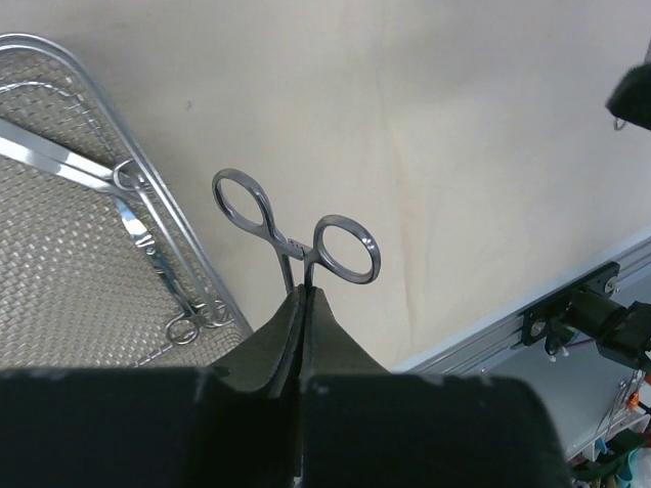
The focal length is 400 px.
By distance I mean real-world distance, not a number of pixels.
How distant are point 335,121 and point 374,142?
0.042 metres

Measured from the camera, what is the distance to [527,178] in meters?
0.448

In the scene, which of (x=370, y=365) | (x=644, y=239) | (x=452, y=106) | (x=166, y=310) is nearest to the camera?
(x=370, y=365)

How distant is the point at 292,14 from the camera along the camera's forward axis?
0.894ft

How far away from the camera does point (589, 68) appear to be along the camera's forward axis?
0.425 m

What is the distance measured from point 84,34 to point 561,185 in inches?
19.47

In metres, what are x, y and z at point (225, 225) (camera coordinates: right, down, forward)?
(-0.077, -0.014, 0.311)

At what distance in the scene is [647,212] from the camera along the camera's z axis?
610mm

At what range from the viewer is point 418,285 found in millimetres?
436

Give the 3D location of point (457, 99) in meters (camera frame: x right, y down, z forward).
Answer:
(0.118, -0.130, 0.362)

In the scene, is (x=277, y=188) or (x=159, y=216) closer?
(x=159, y=216)

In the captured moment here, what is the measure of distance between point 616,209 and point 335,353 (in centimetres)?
63.5

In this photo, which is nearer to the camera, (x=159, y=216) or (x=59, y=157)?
(x=59, y=157)

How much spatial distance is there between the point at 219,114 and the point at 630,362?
56.8cm

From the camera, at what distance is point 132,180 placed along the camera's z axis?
0.863 feet

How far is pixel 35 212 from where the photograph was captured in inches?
9.75

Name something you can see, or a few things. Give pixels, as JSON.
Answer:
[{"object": "scissor-like instrument", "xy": [290, 248]}]

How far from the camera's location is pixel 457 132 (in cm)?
37.7
